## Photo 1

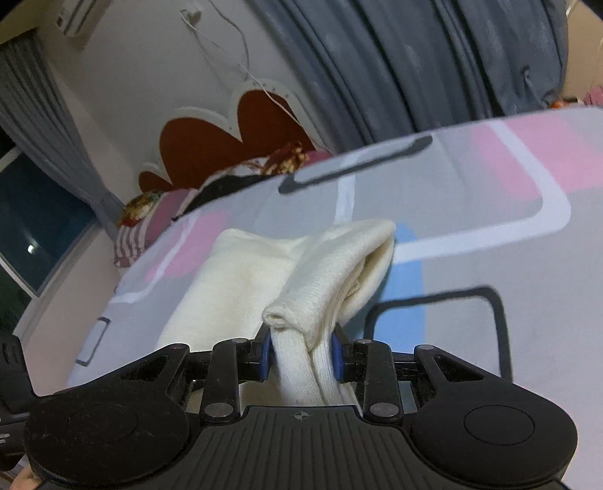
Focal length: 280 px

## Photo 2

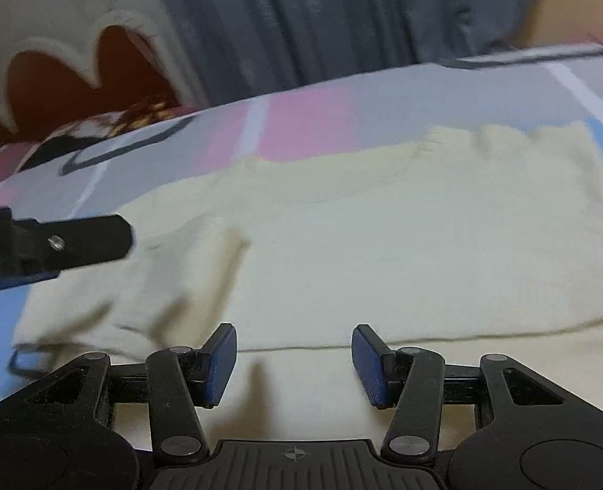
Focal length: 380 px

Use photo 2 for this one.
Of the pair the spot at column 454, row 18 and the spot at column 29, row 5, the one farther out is the spot at column 29, row 5.
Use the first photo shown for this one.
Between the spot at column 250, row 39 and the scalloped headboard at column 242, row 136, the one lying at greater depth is the scalloped headboard at column 242, row 136.
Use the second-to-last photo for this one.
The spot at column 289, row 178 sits 44cm from the camera.
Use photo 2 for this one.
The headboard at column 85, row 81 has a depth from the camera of 132cm.
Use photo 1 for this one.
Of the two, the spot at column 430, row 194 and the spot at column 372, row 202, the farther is the spot at column 372, row 202.
